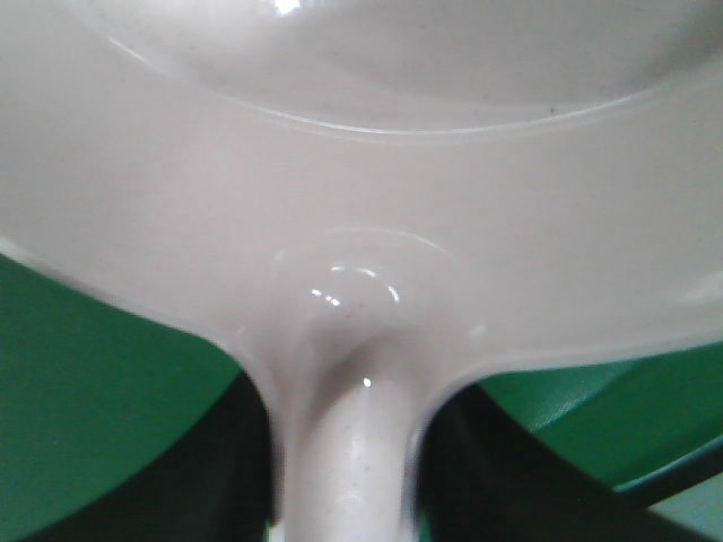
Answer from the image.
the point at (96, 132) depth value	4.0 inches.
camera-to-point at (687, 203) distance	3.8 inches.
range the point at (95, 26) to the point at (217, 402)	2.9 inches.
